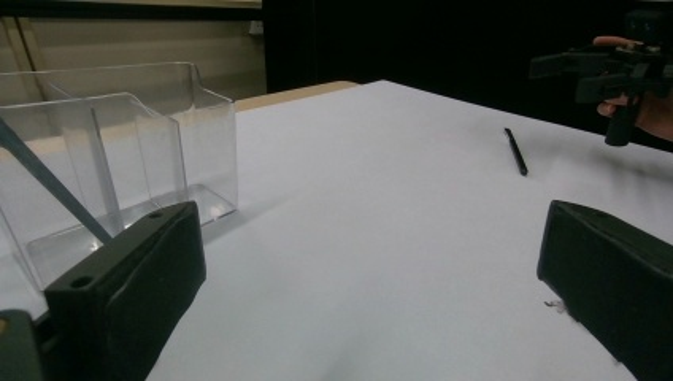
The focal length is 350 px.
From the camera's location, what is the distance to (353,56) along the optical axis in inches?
58.66

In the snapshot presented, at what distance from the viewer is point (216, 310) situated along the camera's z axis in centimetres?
18.9

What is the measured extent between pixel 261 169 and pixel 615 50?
0.412 metres

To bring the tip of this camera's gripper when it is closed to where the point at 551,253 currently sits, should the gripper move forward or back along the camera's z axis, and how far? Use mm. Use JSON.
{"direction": "back", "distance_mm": 33}

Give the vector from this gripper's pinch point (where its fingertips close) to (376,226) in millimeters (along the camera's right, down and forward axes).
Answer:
(22, 21, 159)

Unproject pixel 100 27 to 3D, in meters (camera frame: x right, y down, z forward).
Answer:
(-0.871, -0.599, 1.258)

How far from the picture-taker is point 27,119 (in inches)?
5.73

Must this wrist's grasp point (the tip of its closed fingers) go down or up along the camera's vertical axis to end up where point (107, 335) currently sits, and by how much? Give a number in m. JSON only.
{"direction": "down", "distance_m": 0.016}

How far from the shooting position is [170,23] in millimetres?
1457

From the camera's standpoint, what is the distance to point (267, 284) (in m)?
0.208

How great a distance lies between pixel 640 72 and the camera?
13.00 inches

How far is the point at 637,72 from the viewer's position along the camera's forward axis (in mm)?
333

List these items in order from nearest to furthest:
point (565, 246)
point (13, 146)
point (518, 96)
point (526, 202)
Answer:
point (565, 246) < point (13, 146) < point (526, 202) < point (518, 96)

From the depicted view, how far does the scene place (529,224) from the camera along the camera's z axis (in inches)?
11.69

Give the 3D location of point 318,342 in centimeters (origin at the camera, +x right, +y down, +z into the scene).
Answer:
(-1.0, 7.9, 17.8)

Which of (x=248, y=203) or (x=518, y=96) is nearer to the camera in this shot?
(x=248, y=203)

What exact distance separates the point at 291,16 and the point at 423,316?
148.0 centimetres

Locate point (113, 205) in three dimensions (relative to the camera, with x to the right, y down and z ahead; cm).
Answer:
(-12.4, 0.9, 18.9)

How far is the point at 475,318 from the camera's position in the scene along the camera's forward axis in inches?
7.95

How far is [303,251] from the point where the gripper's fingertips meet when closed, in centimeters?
13.3

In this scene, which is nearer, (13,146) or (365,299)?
(13,146)

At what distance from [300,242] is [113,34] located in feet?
4.842

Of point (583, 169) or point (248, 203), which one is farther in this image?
point (583, 169)

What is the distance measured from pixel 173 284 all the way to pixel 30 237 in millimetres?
145

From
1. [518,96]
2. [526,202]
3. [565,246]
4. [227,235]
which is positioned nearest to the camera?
[565,246]

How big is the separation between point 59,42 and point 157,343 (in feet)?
5.034

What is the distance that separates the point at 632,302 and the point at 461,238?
213 mm
